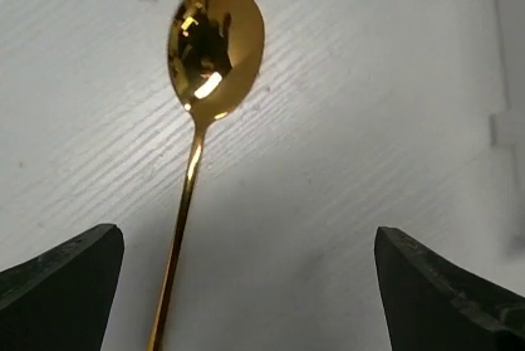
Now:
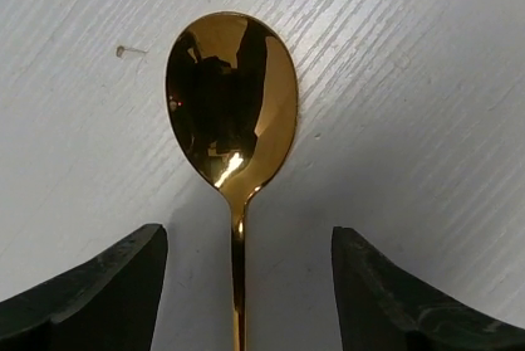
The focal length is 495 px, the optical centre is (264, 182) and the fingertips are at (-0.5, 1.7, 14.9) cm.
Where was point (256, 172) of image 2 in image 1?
[223, 98]
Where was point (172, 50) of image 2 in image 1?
[180, 1]
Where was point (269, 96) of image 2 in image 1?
[245, 42]
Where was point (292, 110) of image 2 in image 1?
[257, 57]
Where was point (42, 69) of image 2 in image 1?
out of view
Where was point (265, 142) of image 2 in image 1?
[236, 72]
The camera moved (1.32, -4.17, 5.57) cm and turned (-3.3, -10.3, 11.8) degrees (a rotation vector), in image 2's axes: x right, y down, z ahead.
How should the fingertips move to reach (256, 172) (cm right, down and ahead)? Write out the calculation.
Match in image 1: (223, 98)
Lens distortion: small
Without the rotation = (223, 98) rotated by (3.3, 10.3, -11.8) degrees = (292, 70)
Parallax in y = 70 - 172 = -102 px
Pixels from centre = 70 - 182 = -112 px
Depth = (focal length * move down - pixels from centre * move ahead) / parallax = (495 * (-4.17) - (-112) * 5.57) / (-102) = (-2064.15 - (-623.84)) / (-102) = -1440.31 / (-102) = 14.1 cm
Right of the camera = (x - centre x) * depth / focal length = (256 - 264) * 14.1 / 495 = -0.2 cm
Down from the camera = (y - centre y) * depth / focal length = (172 - 182) * 14.1 / 495 = -0.3 cm
From the fingertips = (right, down, depth) - fingertips = (-0.2, -0.3, 14.1) - (-0.5, 1.7, 14.9) = (0.3, -2.0, -0.8) cm
Between the fingers? no
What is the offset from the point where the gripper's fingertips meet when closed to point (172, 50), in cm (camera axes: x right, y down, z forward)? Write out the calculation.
Match in image 1: (180, 1)
Lens distortion: small
Without the rotation = (180, 1) rotated by (3.3, 10.3, -11.8) degrees = (230, -16)
Parallax in y = -16 - 50 = -66 px
Pixels from centre = -16 - 182 = -198 px
Depth = (focal length * move down - pixels from centre * move ahead) / parallax = (495 * (-4.17) - (-198) * 5.57) / (-66) = (-2064.15 - (-1102.86)) / (-66) = -961.29 / (-66) = 14.6 cm
Right of the camera = (x - centre x) * depth / focal length = (172 - 264) * 14.6 / 495 = -2.7 cm
Down from the camera = (y - centre y) * depth / focal length = (50 - 182) * 14.6 / 495 = -3.9 cm
From the fingertips = (right, down, depth) - fingertips = (-2.7, -3.9, 14.6) - (-0.5, 1.7, 14.9) = (-2.2, -5.6, -0.3) cm
Between the fingers? no
